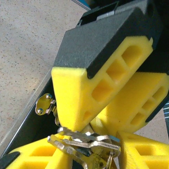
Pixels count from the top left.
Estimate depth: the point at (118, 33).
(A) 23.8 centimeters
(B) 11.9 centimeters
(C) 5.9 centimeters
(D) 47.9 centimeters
C
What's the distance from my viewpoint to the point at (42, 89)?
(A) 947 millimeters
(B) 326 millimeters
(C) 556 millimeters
B
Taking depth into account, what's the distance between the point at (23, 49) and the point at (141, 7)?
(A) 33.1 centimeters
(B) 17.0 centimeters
A
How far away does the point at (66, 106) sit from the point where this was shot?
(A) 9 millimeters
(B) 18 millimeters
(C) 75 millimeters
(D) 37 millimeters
C
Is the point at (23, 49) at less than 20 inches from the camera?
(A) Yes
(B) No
A
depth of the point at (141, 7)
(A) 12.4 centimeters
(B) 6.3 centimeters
B
